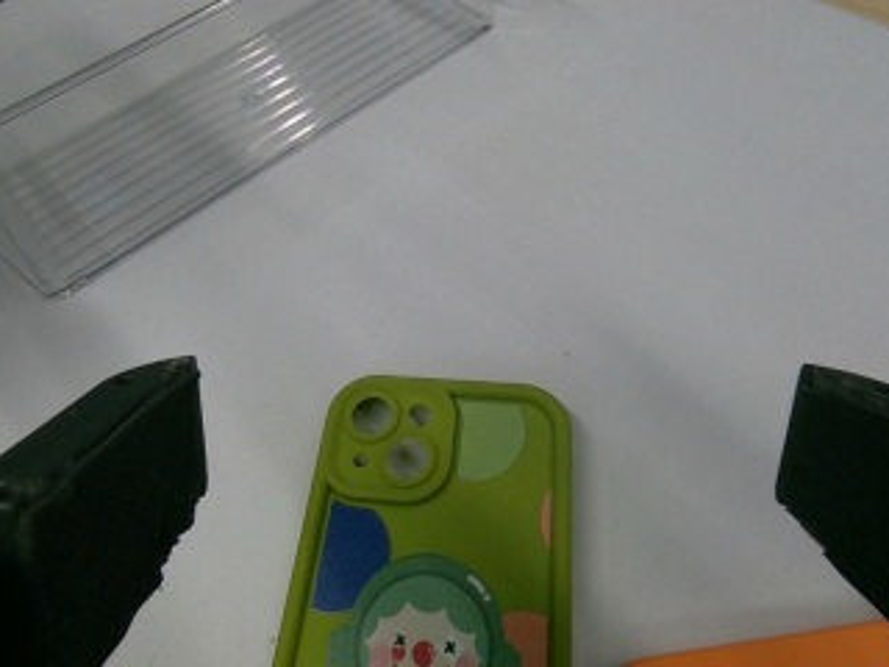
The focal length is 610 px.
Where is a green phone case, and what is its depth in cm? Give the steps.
Position in the image: (434, 543)
Edges: (304, 521), (570, 521)
Apparent span = 570 - 304 = 266 px
Real span ≈ 7.5 cm
Depth = focal length * real span / apparent span = 610 * 7.5 / 266 = 17.2 cm
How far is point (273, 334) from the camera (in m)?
0.225
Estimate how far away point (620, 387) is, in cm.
20.0
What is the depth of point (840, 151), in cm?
24.5
